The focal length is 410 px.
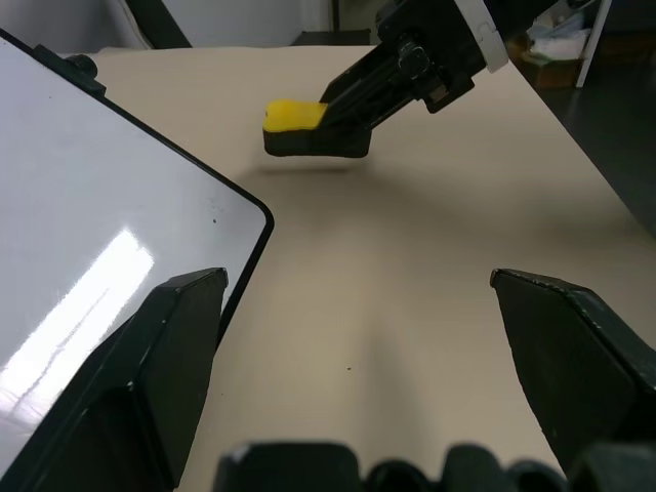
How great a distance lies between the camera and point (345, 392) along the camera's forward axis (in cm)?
16.9

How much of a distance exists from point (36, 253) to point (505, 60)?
0.227m

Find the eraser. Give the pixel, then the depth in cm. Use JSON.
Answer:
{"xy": [298, 115], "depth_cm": 25.0}

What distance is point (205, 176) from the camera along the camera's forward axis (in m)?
0.195

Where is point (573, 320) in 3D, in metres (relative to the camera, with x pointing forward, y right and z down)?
(0.070, 0.042, 0.013)

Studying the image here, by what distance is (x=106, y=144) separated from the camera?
0.562ft

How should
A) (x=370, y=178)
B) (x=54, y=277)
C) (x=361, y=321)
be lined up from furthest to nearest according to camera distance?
(x=370, y=178), (x=361, y=321), (x=54, y=277)

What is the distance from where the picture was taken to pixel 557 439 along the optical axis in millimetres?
74

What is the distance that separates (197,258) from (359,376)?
0.085m

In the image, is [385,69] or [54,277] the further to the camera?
[385,69]

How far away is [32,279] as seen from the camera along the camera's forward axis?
123mm

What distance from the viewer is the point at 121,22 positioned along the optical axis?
783mm

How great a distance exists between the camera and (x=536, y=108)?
0.375 metres

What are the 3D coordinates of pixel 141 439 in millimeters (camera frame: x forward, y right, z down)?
(61, -29, 29)

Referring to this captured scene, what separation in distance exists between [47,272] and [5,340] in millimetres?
25

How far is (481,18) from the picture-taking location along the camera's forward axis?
0.645ft

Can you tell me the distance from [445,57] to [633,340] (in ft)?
0.616

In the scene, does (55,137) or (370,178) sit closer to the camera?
(55,137)
